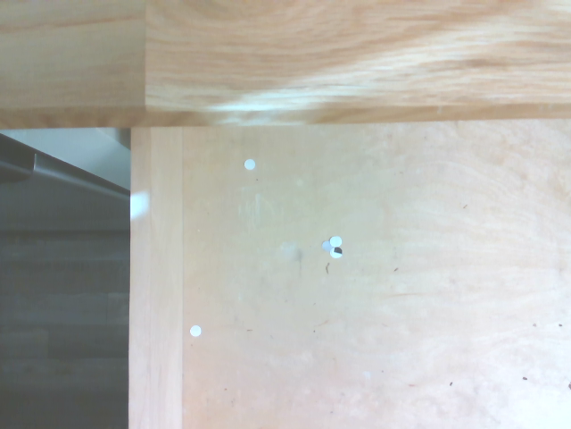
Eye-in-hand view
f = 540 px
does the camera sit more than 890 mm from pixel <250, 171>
no

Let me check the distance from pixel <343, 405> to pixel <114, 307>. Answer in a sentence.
The 3D distance between pixel <343, 405> and pixel <114, 307> comes to 1045 mm.

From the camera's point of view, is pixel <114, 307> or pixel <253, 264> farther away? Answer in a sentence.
Ranking pixel <253, 264> and pixel <114, 307> by depth, the farther comes out as pixel <114, 307>.

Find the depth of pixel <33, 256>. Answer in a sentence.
The camera is separated from pixel <33, 256> by 1336 mm.

